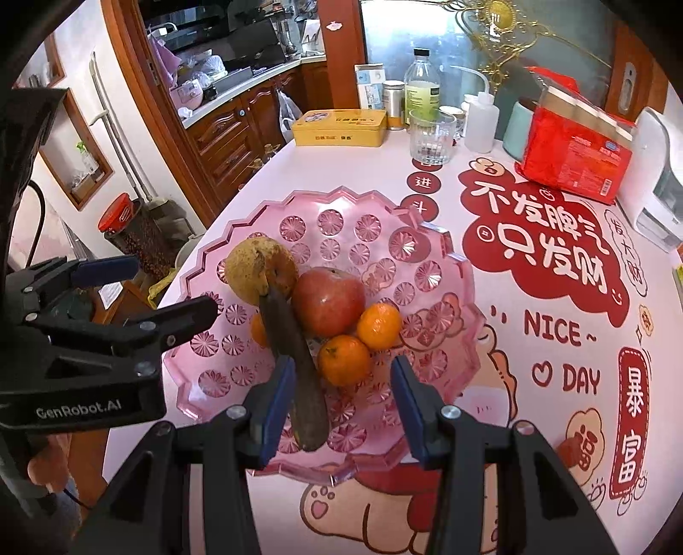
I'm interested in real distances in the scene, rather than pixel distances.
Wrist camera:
distance from the spot at pixel (x=273, y=397) to the spot at pixel (x=348, y=213) is roughly 228 mm
From the lens, the spot at pixel (x=348, y=213) is about 276 mm away.
For the spot at pixel (x=375, y=487) versus the spot at pixel (x=166, y=307), the deeper object is the spot at pixel (x=375, y=487).
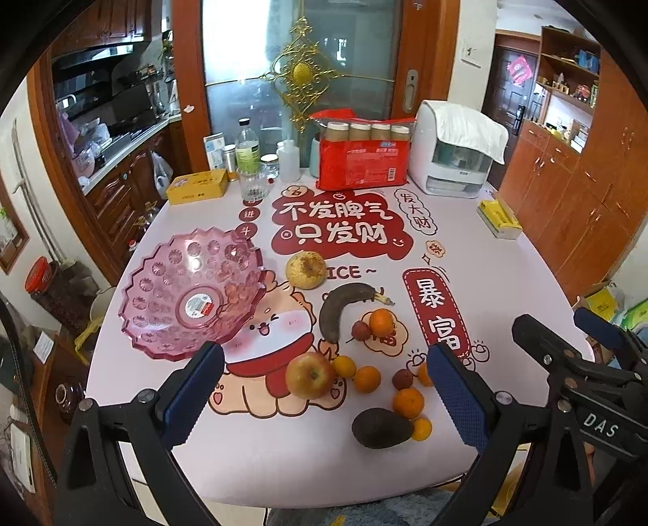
distance from the spot at pixel (x=267, y=379) to the spot at pixel (x=497, y=172) is roughly 3361 mm
From the lens, the spot at pixel (x=497, y=172) is about 2360 mm away.
For the spot at pixel (x=435, y=467) versus the spot at pixel (x=429, y=166), the deeper object is the spot at pixel (x=429, y=166).
